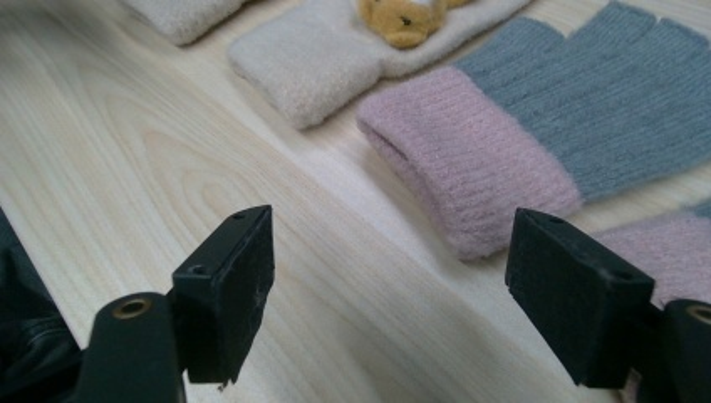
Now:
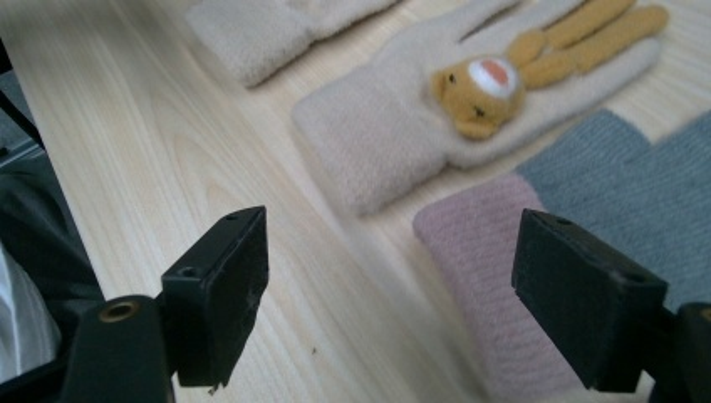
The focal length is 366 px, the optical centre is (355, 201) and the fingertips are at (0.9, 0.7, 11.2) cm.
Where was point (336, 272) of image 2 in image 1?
[287, 186]
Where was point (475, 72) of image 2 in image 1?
out of view
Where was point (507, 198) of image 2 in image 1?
[442, 83]
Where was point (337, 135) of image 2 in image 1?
[273, 57]
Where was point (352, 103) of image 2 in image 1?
[286, 33]
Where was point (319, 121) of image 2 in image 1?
[254, 50]
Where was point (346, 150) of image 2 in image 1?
[283, 66]
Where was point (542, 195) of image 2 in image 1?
[475, 80]
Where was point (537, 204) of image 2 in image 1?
[472, 86]
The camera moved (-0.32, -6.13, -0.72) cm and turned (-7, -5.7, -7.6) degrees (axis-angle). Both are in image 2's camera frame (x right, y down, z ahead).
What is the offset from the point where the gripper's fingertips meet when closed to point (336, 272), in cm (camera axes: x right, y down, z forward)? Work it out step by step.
Match in image 1: (287, 186)
Lens distortion: small
With the camera's turn undone = (287, 186) rotated by (7, 5.7, 7.6) degrees = (329, 135)
Parallax in y = 135 − 272 = -137 px
Pixels from centre = 135 − 201 = -66 px
Depth = (focal length × move down − pixels from centre × move ahead) / parallax = (366 × (-6.13) − (-66) × (-0.72)) / (-137) = (-2243.58 − 47.52) / (-137) = -2291.1 / (-137) = 16.7 cm
Right of the camera = (x − centre x) × depth / focal length = (336 − 355) × 16.7 / 366 = -0.9 cm
Down from the camera = (y − centre y) × depth / focal length = (272 − 201) × 16.7 / 366 = 3.2 cm
From the fingertips = (right, down, depth) − fingertips = (-0.9, 3.2, 16.7) − (0.9, 0.7, 11.2) = (-1.8, 2.5, 5.5) cm
Between the fingers? no
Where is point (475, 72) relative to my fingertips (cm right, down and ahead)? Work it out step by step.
Match in image 1: out of view, so can't triangulate
Depth ≈ 16.6 cm
Right of the camera = (x − centre x) × depth / focal length = (475 − 355) × 16.6 / 366 = 5.4 cm
Down from the camera = (y − centre y) × depth / focal length = (72 − 201) × 16.6 / 366 = -5.9 cm
From the fingertips = (right, down, depth) − fingertips = (5.4, -5.9, 16.6) − (0.9, 0.7, 11.2) = (4.5, -6.6, 5.4) cm
Between the fingers? no
